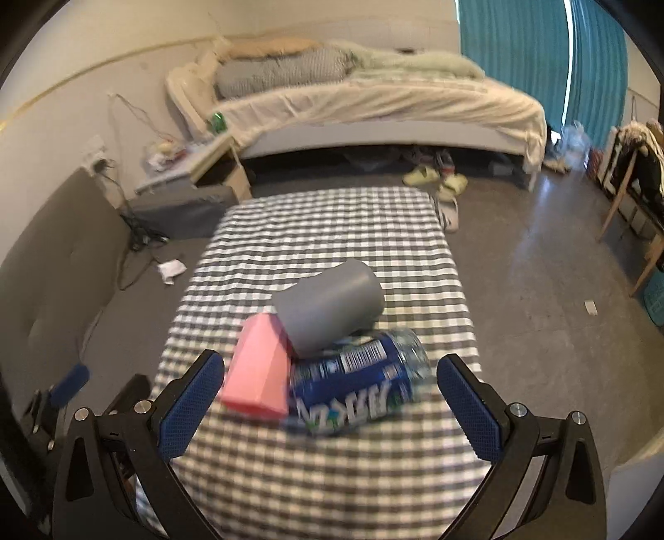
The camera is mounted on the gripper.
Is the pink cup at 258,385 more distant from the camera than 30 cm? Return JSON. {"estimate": false}
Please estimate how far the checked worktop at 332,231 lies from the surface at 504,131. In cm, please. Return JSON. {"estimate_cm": 131.0}
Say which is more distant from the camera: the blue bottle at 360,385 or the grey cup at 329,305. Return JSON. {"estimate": "grey cup"}
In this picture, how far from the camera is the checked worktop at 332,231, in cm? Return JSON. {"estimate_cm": 39.3}
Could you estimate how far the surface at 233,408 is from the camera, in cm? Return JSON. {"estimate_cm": 20.3}
